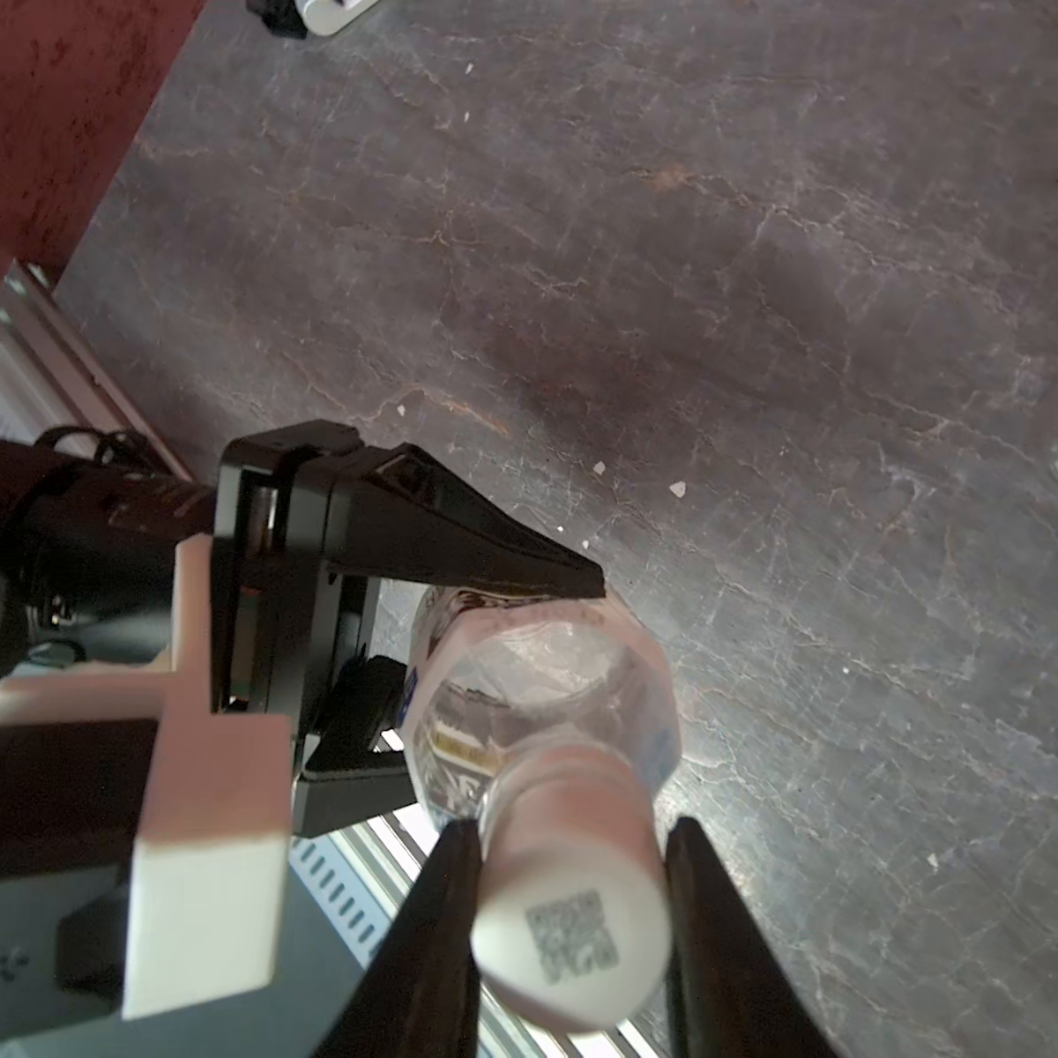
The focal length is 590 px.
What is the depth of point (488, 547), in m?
0.159
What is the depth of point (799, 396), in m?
0.323
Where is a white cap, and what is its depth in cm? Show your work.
Location: (570, 923)
Endpoints: (479, 887), (665, 887)
Size in pixels = 665 − 479 = 186 px
True size ≈ 2.6 cm
Distance from the camera = focal length × true size ÷ size in pixels = 590 × 2.6 ÷ 186 = 8.2 cm
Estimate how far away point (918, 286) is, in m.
0.305
